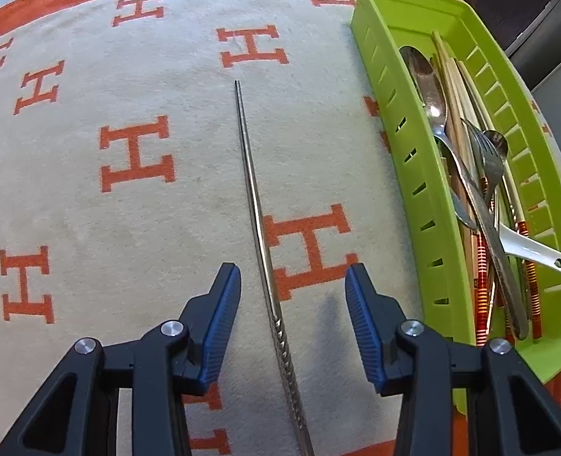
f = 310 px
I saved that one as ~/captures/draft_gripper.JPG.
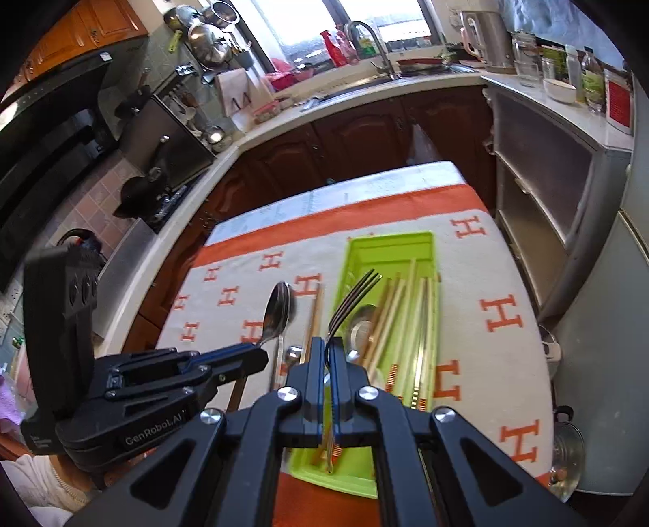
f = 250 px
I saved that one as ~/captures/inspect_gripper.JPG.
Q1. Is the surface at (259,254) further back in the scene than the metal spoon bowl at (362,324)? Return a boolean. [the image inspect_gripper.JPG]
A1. true

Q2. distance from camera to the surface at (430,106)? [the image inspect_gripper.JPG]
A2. 72.3cm

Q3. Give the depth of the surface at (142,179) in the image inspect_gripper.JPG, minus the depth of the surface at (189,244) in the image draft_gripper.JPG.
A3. 49.7cm

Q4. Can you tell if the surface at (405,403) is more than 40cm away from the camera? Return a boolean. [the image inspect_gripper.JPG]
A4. false

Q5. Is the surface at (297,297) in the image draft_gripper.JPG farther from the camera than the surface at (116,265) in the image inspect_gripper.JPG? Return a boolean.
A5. false

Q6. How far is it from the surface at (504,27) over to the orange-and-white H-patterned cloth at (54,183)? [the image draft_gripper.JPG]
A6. 83.9cm

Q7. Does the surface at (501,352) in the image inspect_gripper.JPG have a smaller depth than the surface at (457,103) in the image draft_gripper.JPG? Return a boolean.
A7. false

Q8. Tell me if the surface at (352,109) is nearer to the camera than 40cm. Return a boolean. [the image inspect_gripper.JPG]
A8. false

